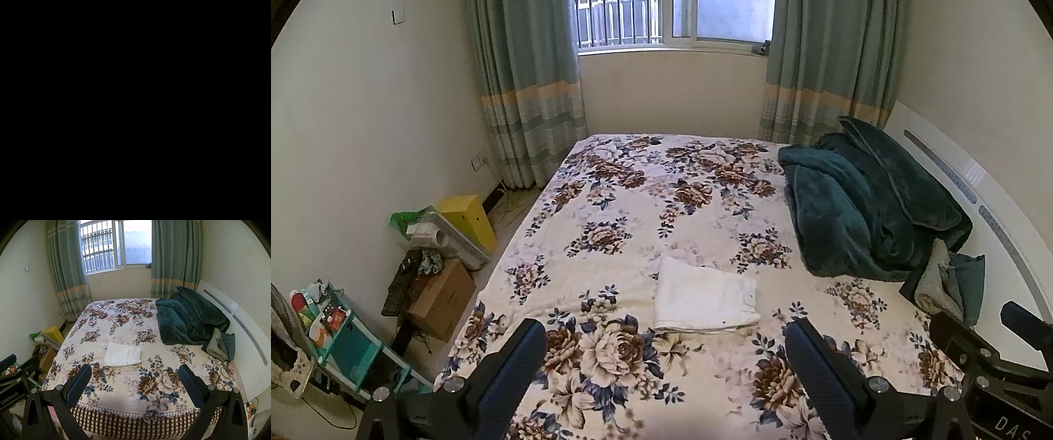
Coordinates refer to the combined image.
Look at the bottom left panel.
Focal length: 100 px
Prompt: Could you estimate how far the floral bedspread at (x=118, y=328) is from the camera, in inches?
Response: 43.4

Prompt: Which is nearer to us in this shot, the surface at (x=90, y=354) or the surface at (x=97, y=252)?
Response: surface at (x=90, y=354)

Prompt: Farther one, the dark green blanket at (x=190, y=318) or the surface at (x=121, y=252)?
Response: surface at (x=121, y=252)

Prompt: What depth would a depth sensor at the camera report for the surface at (x=120, y=258), in inches?
Response: 57.2

Prompt: Looking at this photo, would you say the surface at (x=183, y=299) is nearer to the camera than the surface at (x=88, y=396)? Yes or no?
Response: no

Prompt: Taking depth into account, what's the distance between the dark green blanket at (x=190, y=318) and the floral bedspread at (x=118, y=328), in inches?
Response: 28.9

Prompt: dist the surface at (x=88, y=396) to the surface at (x=183, y=299), in inches?
Response: 51.2

Prompt: Tell me the distance between the camera and the surface at (x=100, y=407). (in inches)
Response: 20.9

